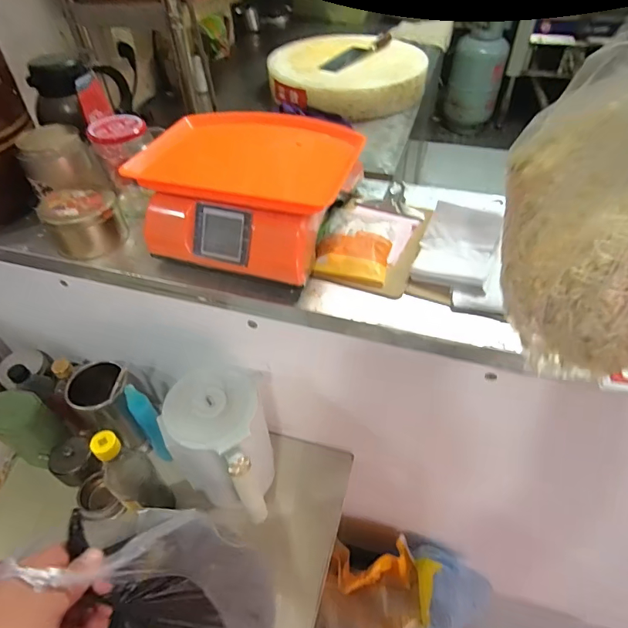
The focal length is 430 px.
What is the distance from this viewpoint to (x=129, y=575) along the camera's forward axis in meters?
0.393

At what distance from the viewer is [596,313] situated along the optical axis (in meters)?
0.309

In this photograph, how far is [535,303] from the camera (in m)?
0.327

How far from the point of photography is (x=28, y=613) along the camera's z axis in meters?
0.302

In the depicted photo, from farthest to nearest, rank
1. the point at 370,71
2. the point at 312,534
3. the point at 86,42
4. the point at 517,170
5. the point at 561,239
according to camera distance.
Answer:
the point at 370,71 → the point at 86,42 → the point at 312,534 → the point at 517,170 → the point at 561,239

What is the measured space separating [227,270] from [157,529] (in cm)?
30.5

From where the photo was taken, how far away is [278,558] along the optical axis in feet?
2.138

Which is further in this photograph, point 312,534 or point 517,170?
point 312,534

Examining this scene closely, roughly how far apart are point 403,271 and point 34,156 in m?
0.555

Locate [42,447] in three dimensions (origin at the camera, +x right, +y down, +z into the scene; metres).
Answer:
(-0.456, 0.223, 0.729)

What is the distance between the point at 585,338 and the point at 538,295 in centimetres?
4.9

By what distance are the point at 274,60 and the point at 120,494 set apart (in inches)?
45.97

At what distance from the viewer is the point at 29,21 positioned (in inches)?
36.82

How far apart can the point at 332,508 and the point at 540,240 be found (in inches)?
22.29

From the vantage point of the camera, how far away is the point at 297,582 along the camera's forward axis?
634 mm

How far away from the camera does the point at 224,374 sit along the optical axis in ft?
1.933

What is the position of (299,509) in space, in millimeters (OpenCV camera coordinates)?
(-24, 322, 716)

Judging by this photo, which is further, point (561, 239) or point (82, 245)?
point (82, 245)

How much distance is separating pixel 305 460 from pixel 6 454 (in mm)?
526

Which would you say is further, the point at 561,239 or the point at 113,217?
the point at 113,217

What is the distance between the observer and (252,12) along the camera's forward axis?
1.742 meters

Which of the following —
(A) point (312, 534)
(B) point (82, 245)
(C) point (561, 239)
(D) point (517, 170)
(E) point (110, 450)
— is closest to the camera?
(C) point (561, 239)

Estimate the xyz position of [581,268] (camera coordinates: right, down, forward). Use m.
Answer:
(0.184, -0.032, 0.300)
